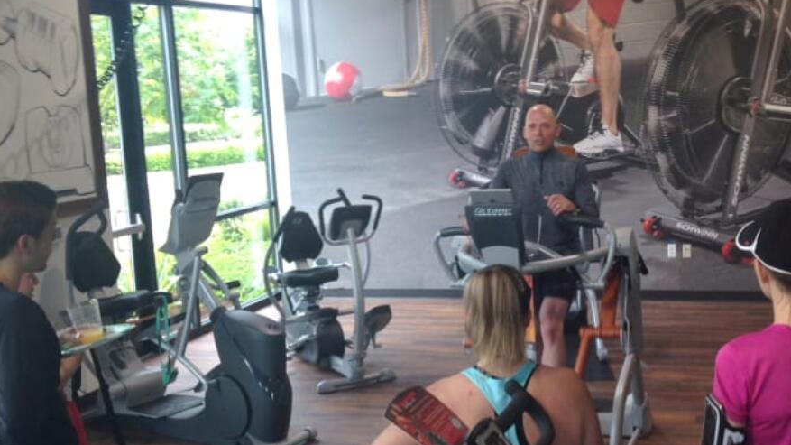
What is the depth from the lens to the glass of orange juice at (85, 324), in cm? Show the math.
Edges: (81, 301), (92, 343)
Real size across the view: about 17.5 cm
Size in the image = sqrt((92 - 81)^2 + (343 - 301)^2) = 43 px
Focal length: about 970 px
Depth = focal length * real size / size in the image = 970 * 17.5 / 43 = 394.8 cm
